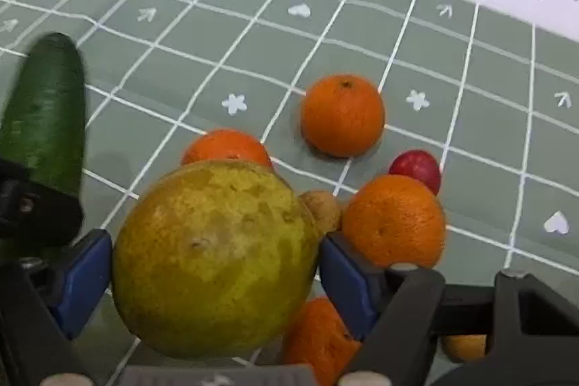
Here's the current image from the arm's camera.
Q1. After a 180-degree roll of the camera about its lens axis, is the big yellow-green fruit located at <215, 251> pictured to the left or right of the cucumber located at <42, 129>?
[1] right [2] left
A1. 2

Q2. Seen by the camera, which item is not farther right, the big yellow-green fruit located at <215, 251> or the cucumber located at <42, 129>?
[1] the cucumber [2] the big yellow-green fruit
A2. 1

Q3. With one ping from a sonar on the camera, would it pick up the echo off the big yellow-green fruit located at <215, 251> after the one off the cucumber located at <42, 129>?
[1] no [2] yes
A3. 1

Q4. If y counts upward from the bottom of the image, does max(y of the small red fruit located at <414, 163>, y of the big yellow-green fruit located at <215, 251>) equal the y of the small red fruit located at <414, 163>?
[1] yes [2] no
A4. 1

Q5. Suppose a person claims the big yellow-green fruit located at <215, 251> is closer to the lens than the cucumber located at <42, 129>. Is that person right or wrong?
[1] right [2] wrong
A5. 1

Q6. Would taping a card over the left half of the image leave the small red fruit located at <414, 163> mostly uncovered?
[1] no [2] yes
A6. 2

